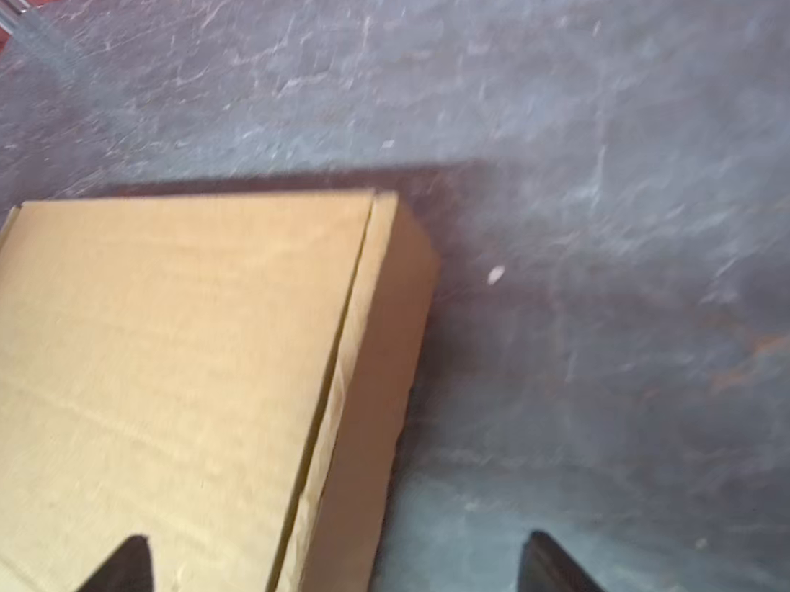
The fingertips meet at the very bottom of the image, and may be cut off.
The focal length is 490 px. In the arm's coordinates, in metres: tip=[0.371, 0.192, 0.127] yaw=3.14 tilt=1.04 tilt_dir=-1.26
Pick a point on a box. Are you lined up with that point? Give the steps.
Box: pixel (166, 387)
Spot straight below the gripper: (464, 563)
Gap right in the image ≈ -0.099 m
Gap up in the image ≈ 0.061 m
Image right, in the arm's axes = (cos(yaw), sin(yaw)) = (cos(3.14), sin(3.14)) = (-1.000, 0.002)
Image up, in the arm's axes = (-sin(yaw), cos(yaw)) = (-0.002, -1.000)
Move = gap right · image right + gap up · image up = -0.099 · (-1.000, 0.002) + 0.061 · (-0.002, -1.000) = (0.099, -0.061) m
Target = tip + move = (0.371, 0.192) + (0.099, -0.061) = (0.470, 0.131) m
Length of the move = √(0.099² + (-0.061)²) = 0.116 m
Lined up (within 0.02 m)? 0.116 ≥ 0.02, so no
